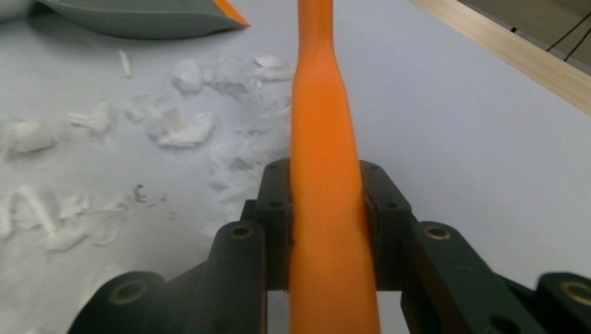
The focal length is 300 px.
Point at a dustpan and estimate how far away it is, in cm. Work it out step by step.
Pixel: (140, 17)
Edges: (73, 20), (244, 20)
Span in the image = 244 - 73 = 171 px
Actual span: about 12.7 cm
Depth = focal length * actual span / span in the image = 300 * 12.7 / 171 = 22.3 cm
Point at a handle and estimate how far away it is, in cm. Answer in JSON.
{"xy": [324, 139], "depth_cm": 8.6}
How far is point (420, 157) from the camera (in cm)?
19.3
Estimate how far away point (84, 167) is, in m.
0.169
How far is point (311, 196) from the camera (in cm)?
8.4
